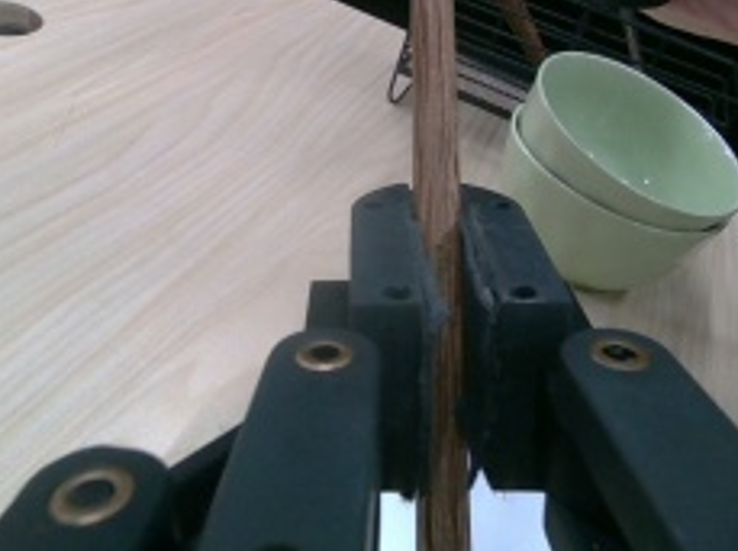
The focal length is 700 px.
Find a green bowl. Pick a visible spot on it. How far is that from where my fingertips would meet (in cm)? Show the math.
Where the fingertips would meet: pixel (429, 239), depth ≈ 11.2 cm
Green bowl: pixel (613, 252), depth ≈ 33.7 cm
Forward = object depth − fingertip depth = 33.7 − 11.2 = 22.5 cm
Right of the fingertips ≈ 11.1 cm
Down from the fingertips ≈ 2.0 cm
Straight-line distance = √(forward² + right² + down²) = √(22.5² + 11.1² + 2.0²) = 25.2 cm
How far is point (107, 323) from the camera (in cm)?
27.3
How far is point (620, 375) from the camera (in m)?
0.067
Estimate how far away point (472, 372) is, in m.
0.083
